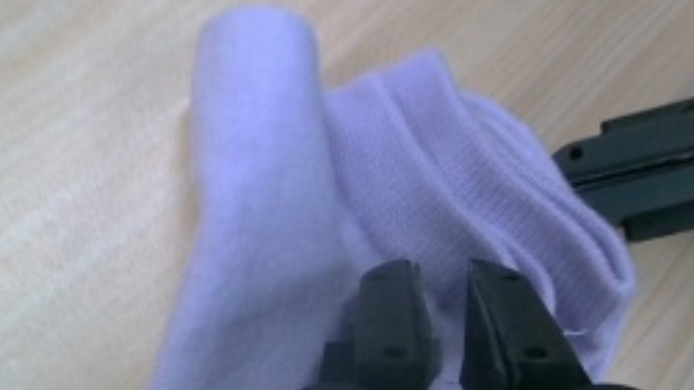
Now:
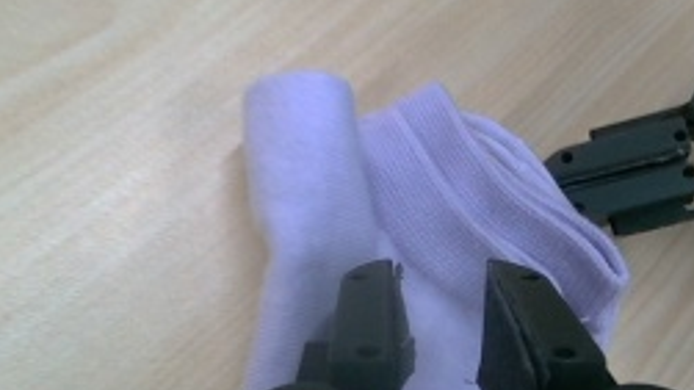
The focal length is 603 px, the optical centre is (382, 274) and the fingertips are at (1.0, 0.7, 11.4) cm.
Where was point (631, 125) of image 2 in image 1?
[648, 118]
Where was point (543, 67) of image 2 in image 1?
[541, 58]
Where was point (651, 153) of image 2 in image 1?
[672, 149]
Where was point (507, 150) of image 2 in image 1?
[510, 134]
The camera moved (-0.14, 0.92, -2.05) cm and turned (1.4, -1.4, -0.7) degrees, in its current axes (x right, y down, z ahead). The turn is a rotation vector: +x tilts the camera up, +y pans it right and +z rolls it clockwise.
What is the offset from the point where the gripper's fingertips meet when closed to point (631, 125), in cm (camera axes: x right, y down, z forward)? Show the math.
Match in image 1: (648, 118)
Lens distortion: small
With the camera's turn undone = (648, 118) rotated by (-1.4, 1.4, 0.7) degrees = (666, 135)
Shift in x = 666 - 631 = 35 px
Pixels from centre = 666 - 382 = 284 px
Depth = (focal length * move right - pixels from centre * move ahead) / shift = (603 * (-0.14) - 284 * (-2.05)) / 35 = (-84.42 - (-582.2)) / 35 = 497.78 / 35 = 14.2 cm
Right of the camera = (x - centre x) * depth / focal length = (631 - 382) * 14.2 / 603 = 5.9 cm
Down from the camera = (y - centre y) * depth / focal length = (125 - 274) * 14.2 / 603 = -3.5 cm
Offset = (right, down, depth) - fingertips = (5.9, -3.5, 14.2) - (1.0, 0.7, 11.4) = (4.9, -4.2, 2.8) cm
If I closed now, would that point be between the fingertips? no
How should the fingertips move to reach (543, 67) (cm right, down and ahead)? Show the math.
Match in image 1: (541, 58)
Lens distortion: small
With the camera's turn undone = (541, 58) rotated by (-1.4, 1.4, 0.7) degrees = (558, 75)
Shift in x = 558 - 543 = 15 px
Pixels from centre = 558 - 382 = 176 px
Depth = (focal length * move right - pixels from centre * move ahead) / shift = (603 * (-0.14) - 176 * (-2.05)) / 15 = (-84.42 - (-360.8)) / 15 = 276.38 / 15 = 18.4 cm
Right of the camera = (x - centre x) * depth / focal length = (543 - 382) * 18.4 / 603 = 4.9 cm
Down from the camera = (y - centre y) * depth / focal length = (67 - 274) * 18.4 / 603 = -6.3 cm
Offset = (right, down, depth) - fingertips = (4.9, -6.3, 18.4) - (1.0, 0.7, 11.4) = (3.9, -7.0, 7.0) cm
If I closed now, would that point be between the fingertips? no
